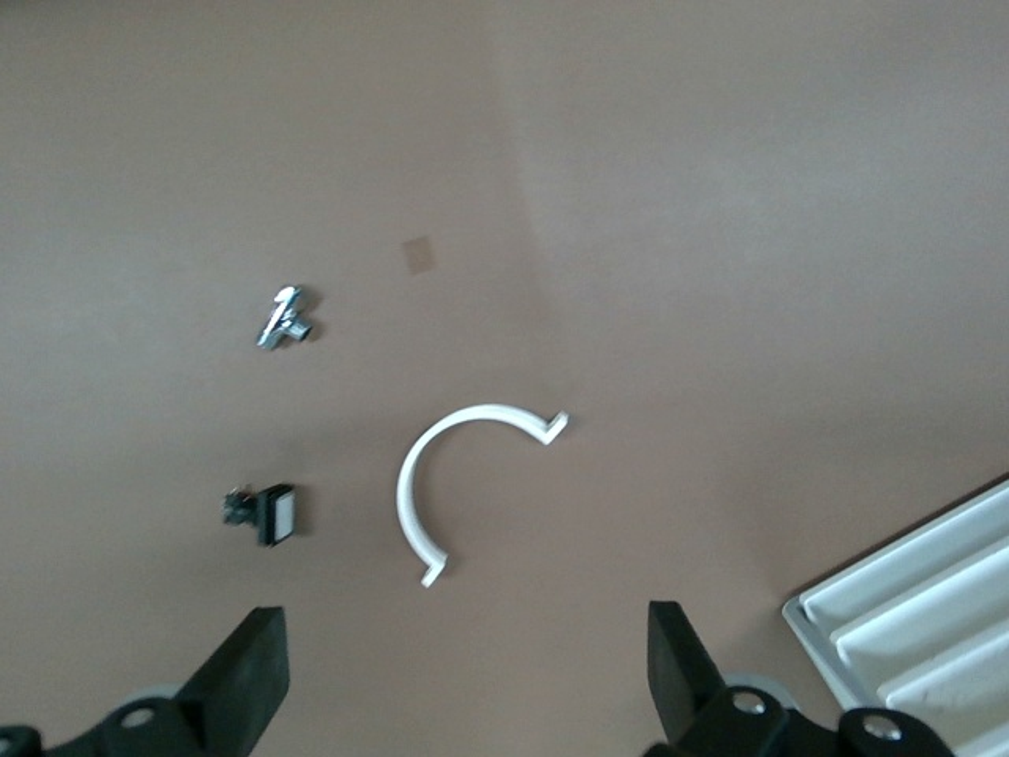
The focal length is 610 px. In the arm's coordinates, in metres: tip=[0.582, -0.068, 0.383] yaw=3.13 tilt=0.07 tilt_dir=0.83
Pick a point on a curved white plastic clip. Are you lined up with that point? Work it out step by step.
Curved white plastic clip: pixel (527, 421)
Going straight down, the gripper lands at: (518, 394)
Gap right in the image ≈ 0.007 m
Gap up in the image ≈ -0.022 m
Image right, in the arm's axes = (cos(yaw), sin(yaw)) = (cos(3.13), sin(3.13)) = (-1.000, 0.012)
Image up, in the arm's axes = (-sin(yaw), cos(yaw)) = (-0.012, -1.000)
Move = gap right * image right + gap up * image up = 0.007 * (-1.000, 0.012) + (-0.022) * (-0.012, -1.000) = (-0.007, 0.022) m
Target = tip + move = (0.582, -0.068) + (-0.007, 0.022) = (0.575, -0.046) m
Distance to move = sqrt((-0.007)^2 + 0.022^2) = 0.023 m
Lined up (within 0.02 m)? 0.023 >= 0.02, so no
